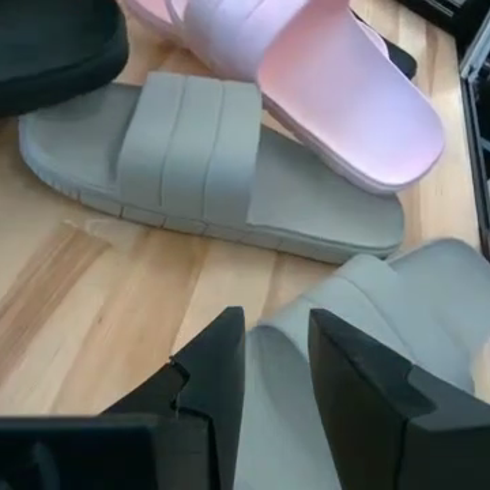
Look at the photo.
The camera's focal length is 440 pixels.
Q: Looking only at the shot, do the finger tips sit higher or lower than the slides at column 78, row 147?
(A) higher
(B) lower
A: B
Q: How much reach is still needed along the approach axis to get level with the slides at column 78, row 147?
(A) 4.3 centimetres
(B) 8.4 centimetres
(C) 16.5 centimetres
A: C
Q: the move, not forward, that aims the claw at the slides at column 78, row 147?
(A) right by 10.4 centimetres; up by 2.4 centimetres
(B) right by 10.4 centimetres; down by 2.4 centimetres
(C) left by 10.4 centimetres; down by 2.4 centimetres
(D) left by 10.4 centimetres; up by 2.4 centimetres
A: D
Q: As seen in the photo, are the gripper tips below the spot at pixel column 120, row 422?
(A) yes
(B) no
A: B
